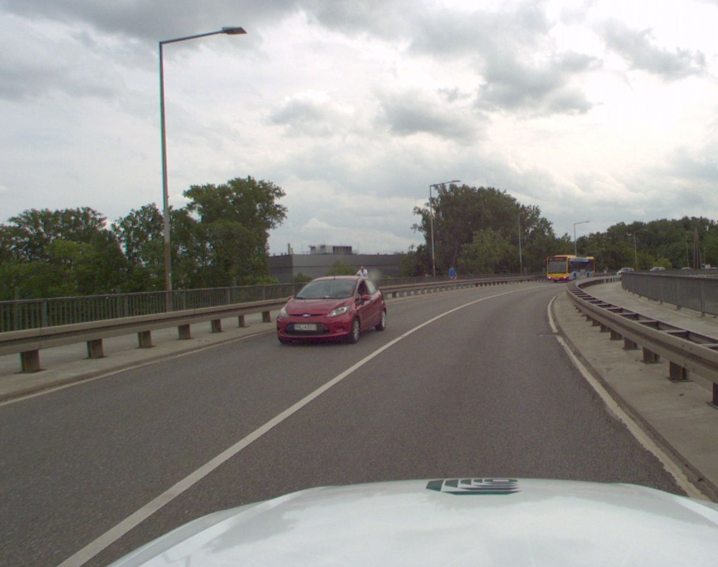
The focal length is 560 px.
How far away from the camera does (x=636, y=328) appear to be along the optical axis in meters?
7.47

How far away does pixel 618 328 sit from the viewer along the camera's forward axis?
8.47 m

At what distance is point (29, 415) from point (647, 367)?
7.33m

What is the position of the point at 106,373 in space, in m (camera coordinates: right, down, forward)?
(-3.61, 1.32, 9.25)

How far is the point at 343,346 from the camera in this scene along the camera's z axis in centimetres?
1168

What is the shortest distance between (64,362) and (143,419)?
4598 mm

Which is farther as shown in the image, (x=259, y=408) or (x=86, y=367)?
(x=86, y=367)

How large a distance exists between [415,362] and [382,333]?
430 centimetres

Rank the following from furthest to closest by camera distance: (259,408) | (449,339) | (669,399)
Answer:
(449,339), (259,408), (669,399)

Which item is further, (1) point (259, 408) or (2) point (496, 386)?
(2) point (496, 386)

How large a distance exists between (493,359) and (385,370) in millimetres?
1989

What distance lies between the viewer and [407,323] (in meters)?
15.9

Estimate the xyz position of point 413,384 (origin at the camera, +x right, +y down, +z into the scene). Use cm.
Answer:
(77, 131, 740)

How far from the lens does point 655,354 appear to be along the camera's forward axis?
756 centimetres

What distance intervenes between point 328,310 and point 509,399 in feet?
21.8

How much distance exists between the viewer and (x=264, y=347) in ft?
39.1

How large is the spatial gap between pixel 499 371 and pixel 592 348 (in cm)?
247

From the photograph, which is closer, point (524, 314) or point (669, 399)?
point (669, 399)

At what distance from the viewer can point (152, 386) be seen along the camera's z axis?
319 inches

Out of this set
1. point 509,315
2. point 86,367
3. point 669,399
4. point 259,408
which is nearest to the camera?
point 669,399

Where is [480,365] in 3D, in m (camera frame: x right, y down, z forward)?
(1.94, 1.27, 8.56)

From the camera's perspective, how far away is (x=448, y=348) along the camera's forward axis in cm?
1053

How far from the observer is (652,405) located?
5.33m
